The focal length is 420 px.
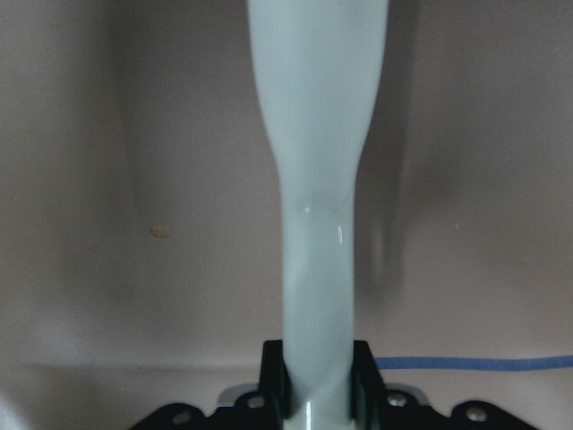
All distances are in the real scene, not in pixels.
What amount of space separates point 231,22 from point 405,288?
0.160 meters

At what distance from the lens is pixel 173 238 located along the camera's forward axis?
0.214 meters

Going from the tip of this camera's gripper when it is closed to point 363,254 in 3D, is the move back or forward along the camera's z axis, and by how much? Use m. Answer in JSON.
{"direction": "forward", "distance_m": 0.060}

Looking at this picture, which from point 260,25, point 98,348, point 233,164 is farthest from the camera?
point 98,348

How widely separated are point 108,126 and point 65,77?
26mm

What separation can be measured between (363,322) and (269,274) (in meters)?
0.064

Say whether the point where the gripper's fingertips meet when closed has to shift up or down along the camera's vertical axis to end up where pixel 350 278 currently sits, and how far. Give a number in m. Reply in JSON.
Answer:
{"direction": "up", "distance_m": 0.037}

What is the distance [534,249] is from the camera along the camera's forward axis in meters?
0.220

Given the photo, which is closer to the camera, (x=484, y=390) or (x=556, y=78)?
(x=556, y=78)

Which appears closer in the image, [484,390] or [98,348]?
[98,348]

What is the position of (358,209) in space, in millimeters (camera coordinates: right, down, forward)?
(35, -4, 208)

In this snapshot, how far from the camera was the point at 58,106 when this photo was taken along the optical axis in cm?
18.3

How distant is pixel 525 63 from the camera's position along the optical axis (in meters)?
0.178

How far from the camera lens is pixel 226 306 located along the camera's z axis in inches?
9.24

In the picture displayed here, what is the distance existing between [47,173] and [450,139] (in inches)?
7.50

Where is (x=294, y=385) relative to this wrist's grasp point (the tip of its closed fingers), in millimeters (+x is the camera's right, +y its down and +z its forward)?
(-11, -2, -25)

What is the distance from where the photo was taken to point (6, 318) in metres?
0.236

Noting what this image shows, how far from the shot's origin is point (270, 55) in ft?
0.395

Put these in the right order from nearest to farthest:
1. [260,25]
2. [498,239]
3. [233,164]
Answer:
[260,25]
[233,164]
[498,239]

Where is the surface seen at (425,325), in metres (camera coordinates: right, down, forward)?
(0.080, 0.064, 0.243)

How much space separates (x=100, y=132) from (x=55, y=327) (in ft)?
0.408

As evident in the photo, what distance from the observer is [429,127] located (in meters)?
0.190

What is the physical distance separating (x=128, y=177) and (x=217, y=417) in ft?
0.417

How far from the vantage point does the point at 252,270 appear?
22.4 cm

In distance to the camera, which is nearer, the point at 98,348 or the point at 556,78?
the point at 556,78

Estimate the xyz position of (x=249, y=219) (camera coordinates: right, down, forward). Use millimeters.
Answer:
(-20, 1, 210)

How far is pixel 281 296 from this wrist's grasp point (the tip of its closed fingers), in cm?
7.5
